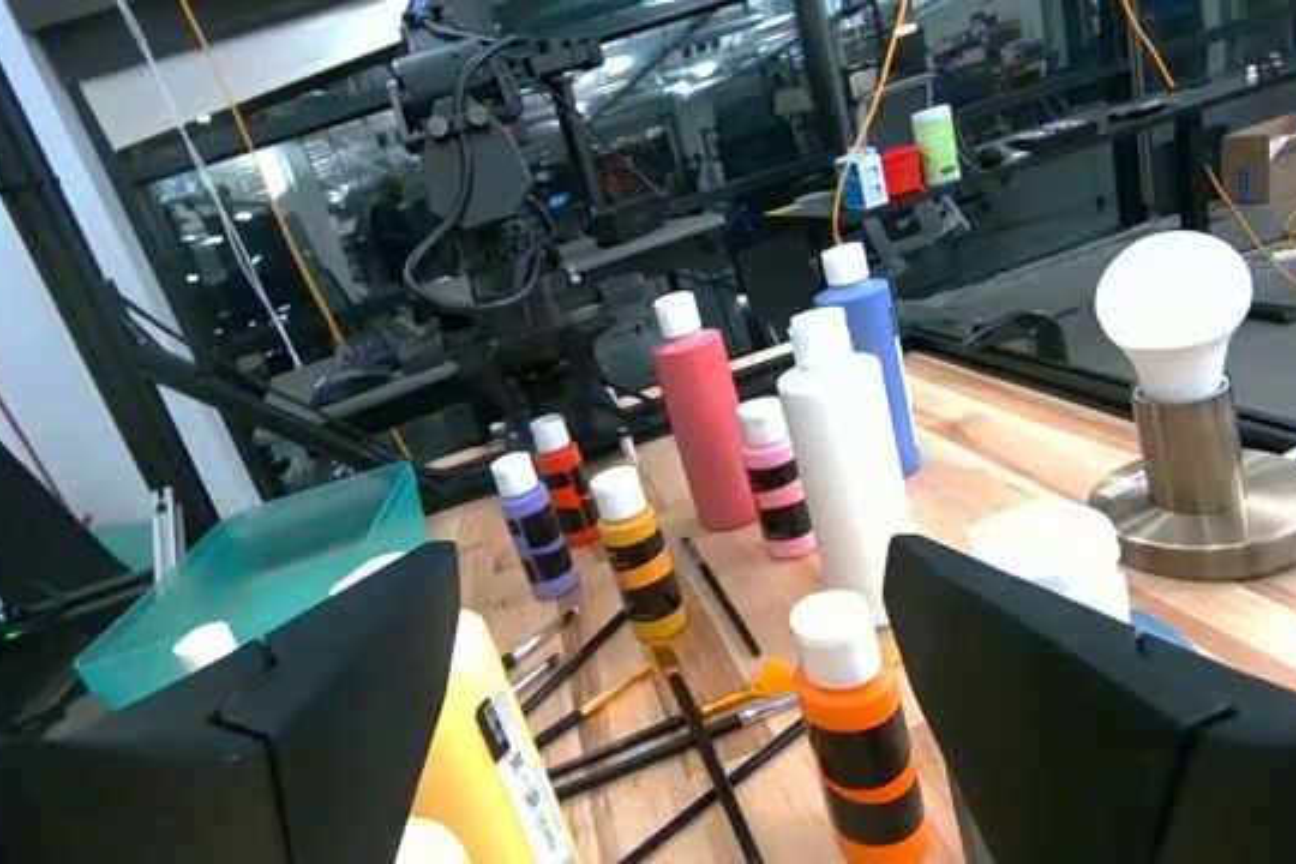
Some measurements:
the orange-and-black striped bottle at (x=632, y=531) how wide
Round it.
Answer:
3 cm.
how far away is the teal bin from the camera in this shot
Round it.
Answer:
71 cm.
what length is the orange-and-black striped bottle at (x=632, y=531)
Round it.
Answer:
10 cm.
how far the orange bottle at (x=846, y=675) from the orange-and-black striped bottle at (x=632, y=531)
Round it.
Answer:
18 cm.
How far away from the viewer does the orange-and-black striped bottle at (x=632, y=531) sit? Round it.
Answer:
42 cm.
